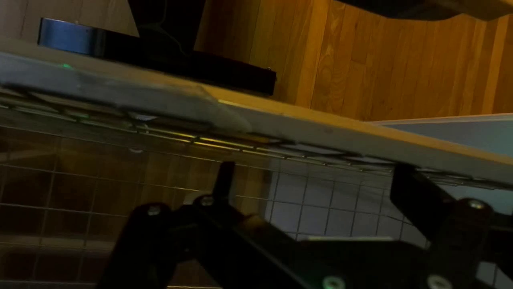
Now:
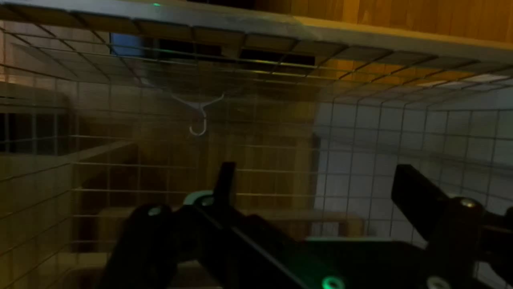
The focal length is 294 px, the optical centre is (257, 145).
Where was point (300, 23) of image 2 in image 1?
moved
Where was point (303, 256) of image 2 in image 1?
on the gripper
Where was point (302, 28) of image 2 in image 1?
moved
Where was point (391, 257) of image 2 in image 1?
on the gripper
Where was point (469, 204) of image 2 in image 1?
on the gripper
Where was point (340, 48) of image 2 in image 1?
moved
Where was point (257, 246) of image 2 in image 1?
on the gripper
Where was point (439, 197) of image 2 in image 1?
on the gripper
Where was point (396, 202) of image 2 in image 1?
on the gripper
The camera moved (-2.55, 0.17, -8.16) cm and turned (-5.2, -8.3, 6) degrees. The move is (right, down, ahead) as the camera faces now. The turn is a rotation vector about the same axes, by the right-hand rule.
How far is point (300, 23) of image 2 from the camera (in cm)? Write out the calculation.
Same point in image 1: it moved, so can't triangulate
Estimated depth ≈ 20.9 cm
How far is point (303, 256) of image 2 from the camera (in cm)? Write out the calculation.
Same point in image 1: it moves with the camera, so can't triangulate
Estimated depth ≈ 7.9 cm
